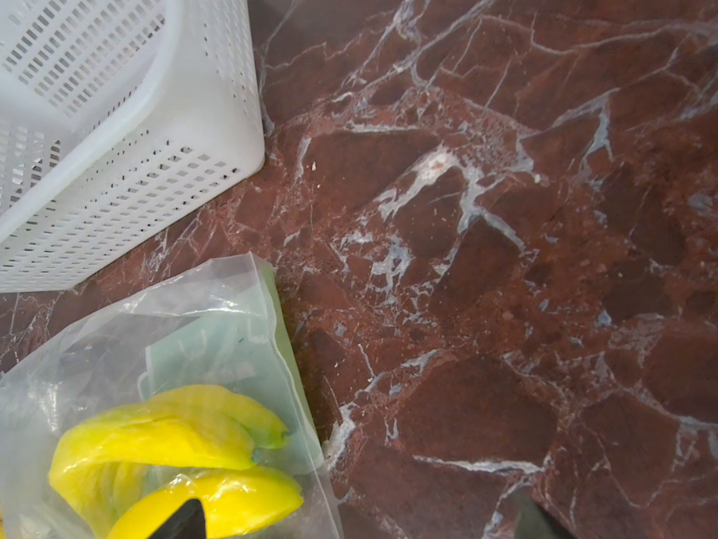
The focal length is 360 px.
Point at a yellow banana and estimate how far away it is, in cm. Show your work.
Position in the image: (194, 397)
Edge pixels: (172, 390), (284, 434)
Span in the image = √((284 − 172)² + (434 − 390)²) = 120 px
Actual span ≈ 7.2 cm
Depth = focal length × actual span / span in the image = 360 × 7.2 / 120 = 21.6 cm
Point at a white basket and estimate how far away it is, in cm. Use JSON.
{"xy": [101, 149], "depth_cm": 17.6}
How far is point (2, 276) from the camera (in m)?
0.29
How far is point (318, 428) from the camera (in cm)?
21.1
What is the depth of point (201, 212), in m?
0.30
